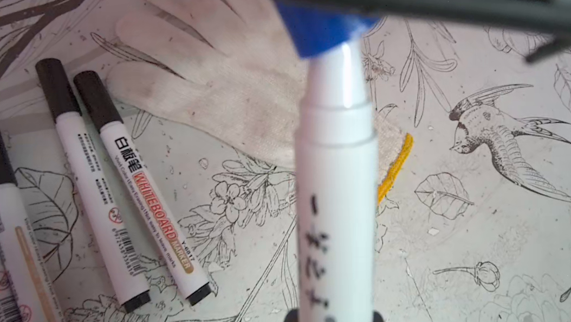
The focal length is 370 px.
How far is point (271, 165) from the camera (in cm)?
23.7
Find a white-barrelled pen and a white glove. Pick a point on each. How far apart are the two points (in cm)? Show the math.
White-barrelled pen: pixel (336, 141), depth ≈ 5.3 cm
White glove: pixel (231, 89), depth ≈ 24.4 cm
Gap in the image plane ≈ 7.4 cm
Depth gap = 24.4 - 5.3 = 19.1 cm
Straight-line distance = sqrt(gap in the image plane^2 + depth gap^2) = sqrt(7.4^2 + 19.1^2) = 20.5 cm
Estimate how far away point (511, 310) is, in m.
0.258
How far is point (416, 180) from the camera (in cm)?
27.1
